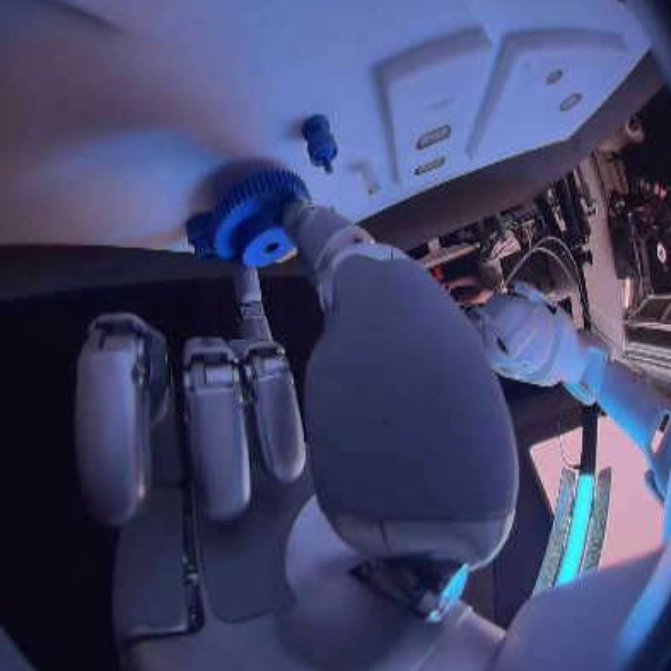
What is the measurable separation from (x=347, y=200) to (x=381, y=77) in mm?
117

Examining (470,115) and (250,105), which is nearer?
(250,105)

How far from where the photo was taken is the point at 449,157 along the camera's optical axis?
15.1 cm

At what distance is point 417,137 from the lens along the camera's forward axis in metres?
0.11

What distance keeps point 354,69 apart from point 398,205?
18.8 cm

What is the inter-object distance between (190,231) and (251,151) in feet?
0.20

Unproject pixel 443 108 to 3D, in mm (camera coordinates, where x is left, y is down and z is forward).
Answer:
(-61, -94, 92)

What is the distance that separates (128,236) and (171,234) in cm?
3.0

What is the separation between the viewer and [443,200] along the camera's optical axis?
0.27 meters

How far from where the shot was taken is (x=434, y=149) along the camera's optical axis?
131 mm

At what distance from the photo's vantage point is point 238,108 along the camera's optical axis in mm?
68

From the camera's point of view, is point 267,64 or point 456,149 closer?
point 267,64

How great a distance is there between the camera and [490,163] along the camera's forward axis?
185 millimetres

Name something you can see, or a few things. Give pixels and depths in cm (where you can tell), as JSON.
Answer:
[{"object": "small blue peg", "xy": [320, 142], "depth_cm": 9.0}, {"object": "blue gear", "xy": [258, 217]}]

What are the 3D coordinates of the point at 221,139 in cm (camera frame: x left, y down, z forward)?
(4.9, -7.0, 7.8)

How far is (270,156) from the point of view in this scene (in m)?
0.10

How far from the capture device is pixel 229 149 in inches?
3.40

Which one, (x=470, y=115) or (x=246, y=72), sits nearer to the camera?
(x=246, y=72)
